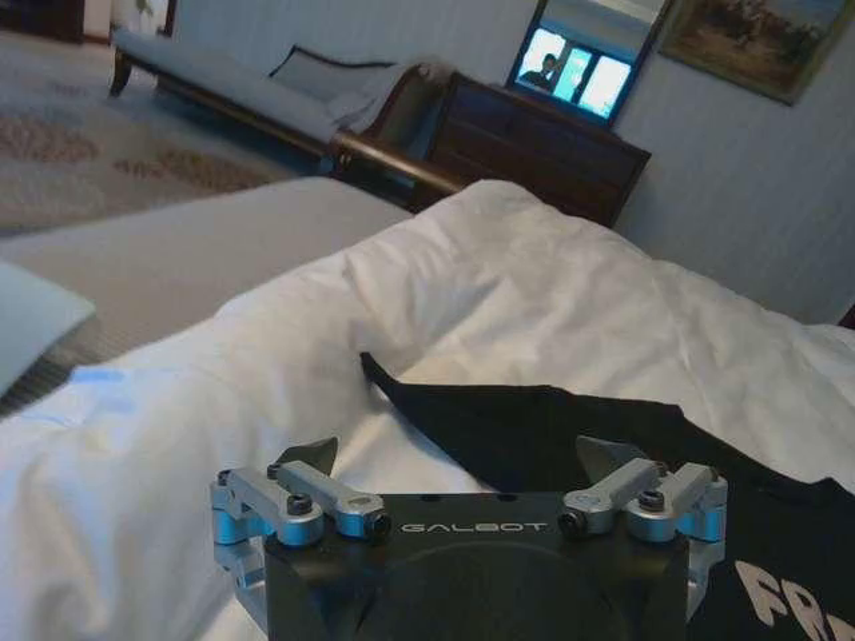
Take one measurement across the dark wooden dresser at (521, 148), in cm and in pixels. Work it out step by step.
Physical span ≈ 112.7 cm
Endpoints: (439, 120), (633, 186)
Span in pixels = √((633 - 439)² + (186 - 120)²) = 205 px
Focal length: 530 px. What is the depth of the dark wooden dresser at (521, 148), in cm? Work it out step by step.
Distance from the camera = focal length · physical span / span in pixels = 530 · 112.7 / 205 = 291.4 cm
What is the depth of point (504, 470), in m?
0.38
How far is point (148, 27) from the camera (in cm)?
415.9
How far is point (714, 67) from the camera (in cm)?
296.3
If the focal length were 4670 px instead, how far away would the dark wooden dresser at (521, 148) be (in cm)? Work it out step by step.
Distance from the camera = focal length · physical span / span in pixels = 4670 · 112.7 / 205 = 2567.4 cm
